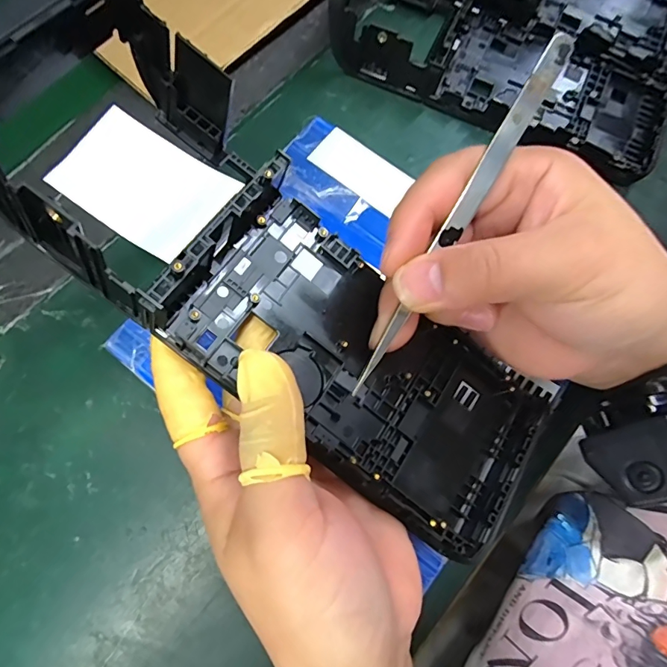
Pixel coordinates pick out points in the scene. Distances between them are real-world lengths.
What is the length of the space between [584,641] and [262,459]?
0.155 meters

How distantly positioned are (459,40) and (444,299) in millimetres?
252

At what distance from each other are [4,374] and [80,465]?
0.217 feet

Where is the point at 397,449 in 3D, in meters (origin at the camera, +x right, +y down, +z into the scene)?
(0.022, 0.044, 0.163)

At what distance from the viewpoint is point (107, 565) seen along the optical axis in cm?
19.7

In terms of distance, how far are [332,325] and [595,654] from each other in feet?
0.518

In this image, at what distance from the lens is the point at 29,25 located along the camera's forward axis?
116 mm

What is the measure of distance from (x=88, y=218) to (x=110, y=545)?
183mm

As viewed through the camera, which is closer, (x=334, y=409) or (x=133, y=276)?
(x=334, y=409)

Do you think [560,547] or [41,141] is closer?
[560,547]

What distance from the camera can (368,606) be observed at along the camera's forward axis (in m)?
0.115

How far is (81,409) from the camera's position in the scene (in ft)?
0.716

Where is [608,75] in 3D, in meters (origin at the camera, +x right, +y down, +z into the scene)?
(0.173, -0.162, 0.327)

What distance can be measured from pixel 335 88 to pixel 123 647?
0.341 m

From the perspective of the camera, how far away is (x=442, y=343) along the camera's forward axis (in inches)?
7.23

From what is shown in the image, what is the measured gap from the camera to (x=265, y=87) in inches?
11.75

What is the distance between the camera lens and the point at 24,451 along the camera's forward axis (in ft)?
0.681

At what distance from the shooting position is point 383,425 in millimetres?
165

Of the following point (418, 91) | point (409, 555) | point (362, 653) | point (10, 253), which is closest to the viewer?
point (362, 653)

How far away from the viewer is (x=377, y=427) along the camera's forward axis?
6.44 inches

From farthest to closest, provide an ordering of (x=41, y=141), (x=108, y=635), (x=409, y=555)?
(x=41, y=141) > (x=108, y=635) > (x=409, y=555)

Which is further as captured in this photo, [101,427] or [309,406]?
[101,427]

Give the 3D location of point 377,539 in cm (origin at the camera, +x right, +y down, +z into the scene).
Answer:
(1.4, 7.1, 14.8)
